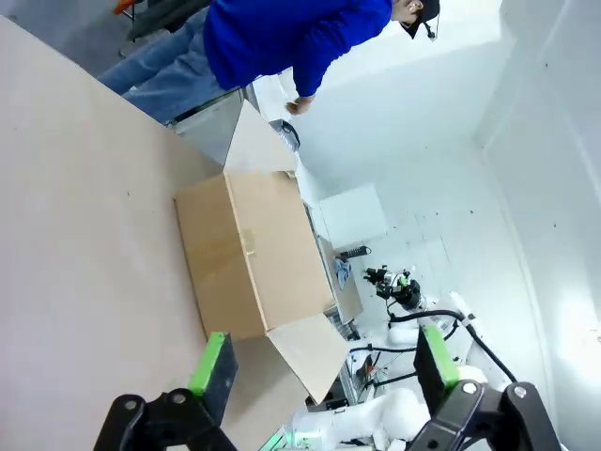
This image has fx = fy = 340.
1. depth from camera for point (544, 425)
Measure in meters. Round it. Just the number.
0.07
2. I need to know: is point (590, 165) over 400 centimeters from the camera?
no
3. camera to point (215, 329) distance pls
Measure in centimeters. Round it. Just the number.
49
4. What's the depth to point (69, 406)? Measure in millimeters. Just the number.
231
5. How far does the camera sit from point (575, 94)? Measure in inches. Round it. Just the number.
68
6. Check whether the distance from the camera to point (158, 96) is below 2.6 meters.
yes
